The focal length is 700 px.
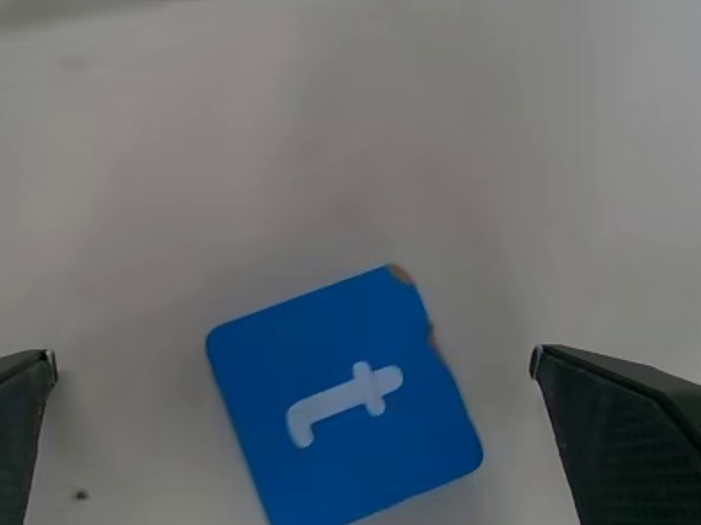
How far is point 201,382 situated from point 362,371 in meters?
0.025

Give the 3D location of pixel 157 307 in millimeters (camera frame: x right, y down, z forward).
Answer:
(-29, 7, 104)

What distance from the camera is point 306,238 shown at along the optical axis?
0.112 m

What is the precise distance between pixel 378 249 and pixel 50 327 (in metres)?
0.052

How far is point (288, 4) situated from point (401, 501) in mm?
83

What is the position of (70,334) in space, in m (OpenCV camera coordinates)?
(-0.042, 0.011, 0.100)

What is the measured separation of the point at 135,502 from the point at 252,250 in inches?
1.64

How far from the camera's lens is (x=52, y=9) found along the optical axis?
112mm

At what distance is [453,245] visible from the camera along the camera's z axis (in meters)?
0.116

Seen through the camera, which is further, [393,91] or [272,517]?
[393,91]

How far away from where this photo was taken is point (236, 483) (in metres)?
0.098

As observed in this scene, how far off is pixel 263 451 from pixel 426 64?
0.236 ft

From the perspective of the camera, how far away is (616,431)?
0.083 meters

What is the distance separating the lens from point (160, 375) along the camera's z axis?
10.1 cm

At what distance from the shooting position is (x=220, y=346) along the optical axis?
94 mm

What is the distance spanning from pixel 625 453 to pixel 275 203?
0.203 ft

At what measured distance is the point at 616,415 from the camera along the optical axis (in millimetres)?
84

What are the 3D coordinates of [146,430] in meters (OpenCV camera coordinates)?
(-0.029, 0.024, 0.097)

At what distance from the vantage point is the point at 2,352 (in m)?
0.097
